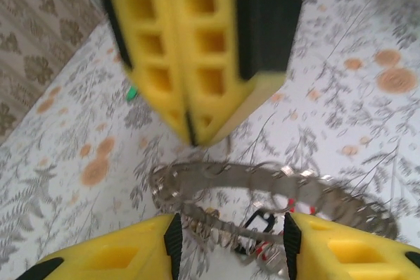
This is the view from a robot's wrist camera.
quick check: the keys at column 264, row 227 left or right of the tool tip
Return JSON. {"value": "right"}
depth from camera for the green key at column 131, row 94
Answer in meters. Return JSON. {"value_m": 0.462}
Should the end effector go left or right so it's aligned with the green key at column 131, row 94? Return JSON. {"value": "left"}
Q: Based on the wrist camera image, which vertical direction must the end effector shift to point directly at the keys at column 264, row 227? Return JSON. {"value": "down"}
